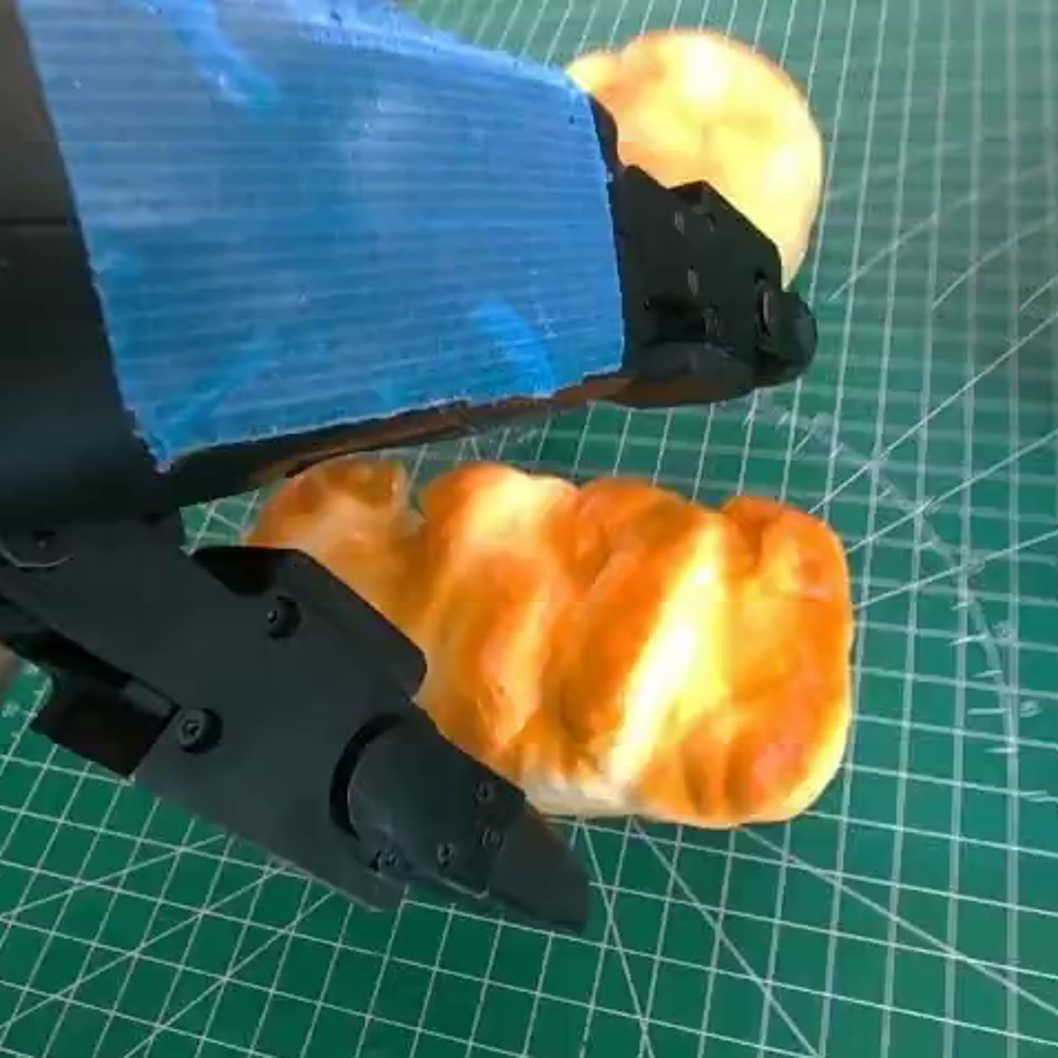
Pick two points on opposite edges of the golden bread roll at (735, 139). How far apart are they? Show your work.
Physical size: about 5.6 cm
Endpoints: (621, 53), (817, 201)
Size in pixels = sqrt((817 - 621)^2 + (201 - 53)^2) = 246 px
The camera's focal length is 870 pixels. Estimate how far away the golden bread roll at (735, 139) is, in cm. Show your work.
Depth = focal length * physical size / size in pixels = 870 * 5.6 / 246 = 19.8 cm
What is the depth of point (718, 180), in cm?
18.2
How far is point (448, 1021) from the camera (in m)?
0.151
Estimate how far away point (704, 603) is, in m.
0.138
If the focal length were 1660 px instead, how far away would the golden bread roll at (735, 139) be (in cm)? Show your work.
Depth = focal length * physical size / size in pixels = 1660 * 5.6 / 246 = 37.8 cm
